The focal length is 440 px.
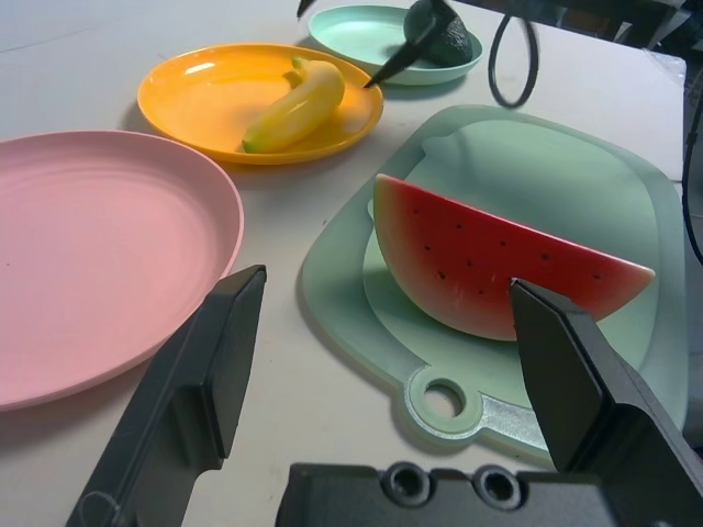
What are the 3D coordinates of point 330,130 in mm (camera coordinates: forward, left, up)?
(357, 18, 111)

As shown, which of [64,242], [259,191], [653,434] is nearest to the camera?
[653,434]

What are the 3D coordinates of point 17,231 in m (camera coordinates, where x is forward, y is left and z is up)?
(0.241, 0.187, 0.019)

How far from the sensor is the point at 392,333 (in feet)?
0.708

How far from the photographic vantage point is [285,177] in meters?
0.311

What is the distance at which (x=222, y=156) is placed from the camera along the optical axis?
0.980 ft

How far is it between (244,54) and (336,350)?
0.339 metres

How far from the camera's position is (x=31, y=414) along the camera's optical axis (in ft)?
0.582

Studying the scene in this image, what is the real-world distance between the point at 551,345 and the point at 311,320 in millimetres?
139

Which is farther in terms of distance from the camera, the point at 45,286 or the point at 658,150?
the point at 658,150

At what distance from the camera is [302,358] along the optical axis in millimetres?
206

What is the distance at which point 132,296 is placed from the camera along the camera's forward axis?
21.9cm

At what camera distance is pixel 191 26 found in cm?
49.0

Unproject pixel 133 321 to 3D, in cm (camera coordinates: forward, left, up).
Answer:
(20.9, 10.5, -2.7)

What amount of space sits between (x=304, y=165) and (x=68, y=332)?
189mm

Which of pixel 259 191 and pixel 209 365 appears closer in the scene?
pixel 209 365

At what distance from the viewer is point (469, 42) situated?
0.487 meters

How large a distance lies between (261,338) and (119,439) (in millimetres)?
142

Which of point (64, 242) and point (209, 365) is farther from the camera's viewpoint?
point (64, 242)

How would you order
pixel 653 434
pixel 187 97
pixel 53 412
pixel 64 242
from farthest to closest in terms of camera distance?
pixel 187 97
pixel 64 242
pixel 53 412
pixel 653 434

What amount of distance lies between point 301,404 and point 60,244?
16.4 cm

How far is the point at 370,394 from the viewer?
195mm

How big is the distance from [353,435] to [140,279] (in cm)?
13.6
